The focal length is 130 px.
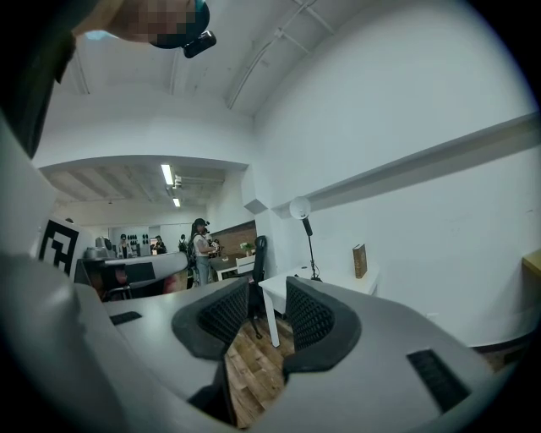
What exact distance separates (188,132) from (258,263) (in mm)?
1853

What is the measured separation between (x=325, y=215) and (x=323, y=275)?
53.9cm

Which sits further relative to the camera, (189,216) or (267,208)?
(189,216)

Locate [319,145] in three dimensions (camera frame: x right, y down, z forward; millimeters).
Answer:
(416, -585, 969)

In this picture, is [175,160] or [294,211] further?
[175,160]

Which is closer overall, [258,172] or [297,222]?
[297,222]

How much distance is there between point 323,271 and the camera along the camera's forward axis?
107.1 centimetres

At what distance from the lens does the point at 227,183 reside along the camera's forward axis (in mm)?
3299

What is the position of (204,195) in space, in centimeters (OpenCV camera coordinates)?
(-284.1, -83.9, 522.3)

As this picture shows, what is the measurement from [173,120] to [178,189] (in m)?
3.196

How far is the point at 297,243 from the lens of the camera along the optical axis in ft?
4.702

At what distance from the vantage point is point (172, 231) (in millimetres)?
5551

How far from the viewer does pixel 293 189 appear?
48.92 inches

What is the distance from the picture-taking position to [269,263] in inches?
62.53

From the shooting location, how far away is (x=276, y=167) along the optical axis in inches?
56.58

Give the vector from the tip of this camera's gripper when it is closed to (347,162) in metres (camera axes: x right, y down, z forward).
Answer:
(0.554, -0.423, 0.686)

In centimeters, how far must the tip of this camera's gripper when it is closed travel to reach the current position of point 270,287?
94.4

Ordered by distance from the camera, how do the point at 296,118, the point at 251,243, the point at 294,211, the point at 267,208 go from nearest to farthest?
the point at 294,211 < the point at 296,118 < the point at 267,208 < the point at 251,243

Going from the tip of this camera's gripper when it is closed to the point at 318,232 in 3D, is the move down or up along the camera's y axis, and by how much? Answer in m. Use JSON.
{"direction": "down", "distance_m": 0.115}

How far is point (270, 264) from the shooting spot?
1.560 m

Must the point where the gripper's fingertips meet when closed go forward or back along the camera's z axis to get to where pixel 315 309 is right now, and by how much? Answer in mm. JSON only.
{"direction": "back", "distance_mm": 37}

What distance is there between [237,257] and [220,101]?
2783 millimetres

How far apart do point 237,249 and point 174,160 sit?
2.571 metres

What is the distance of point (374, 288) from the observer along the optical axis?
63.3 cm

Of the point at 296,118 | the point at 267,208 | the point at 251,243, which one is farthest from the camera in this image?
the point at 251,243

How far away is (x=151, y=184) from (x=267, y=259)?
16.192 ft

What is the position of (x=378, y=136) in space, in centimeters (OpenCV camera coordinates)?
(68.6, -49.7, 59.0)
